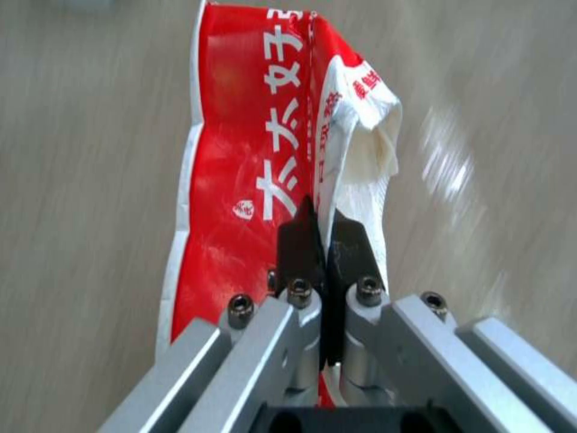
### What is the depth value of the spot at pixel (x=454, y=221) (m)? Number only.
0.248

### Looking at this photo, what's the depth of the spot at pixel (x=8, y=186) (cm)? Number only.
16.7

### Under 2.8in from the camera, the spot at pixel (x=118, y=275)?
no

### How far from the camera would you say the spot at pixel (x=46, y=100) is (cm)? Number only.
19.2

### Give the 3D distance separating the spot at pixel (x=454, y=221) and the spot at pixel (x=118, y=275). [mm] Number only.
253

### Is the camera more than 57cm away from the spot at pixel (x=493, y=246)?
no

